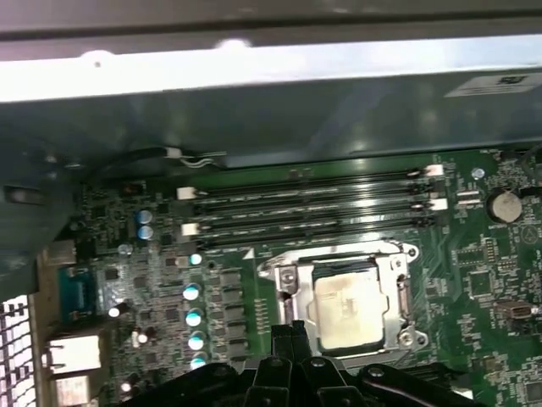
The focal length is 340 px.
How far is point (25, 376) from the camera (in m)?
0.153
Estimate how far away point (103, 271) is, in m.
0.197
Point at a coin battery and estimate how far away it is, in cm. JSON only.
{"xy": [505, 203], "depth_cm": 21.5}
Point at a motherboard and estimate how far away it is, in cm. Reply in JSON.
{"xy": [474, 280], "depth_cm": 21.8}
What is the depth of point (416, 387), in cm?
9.8
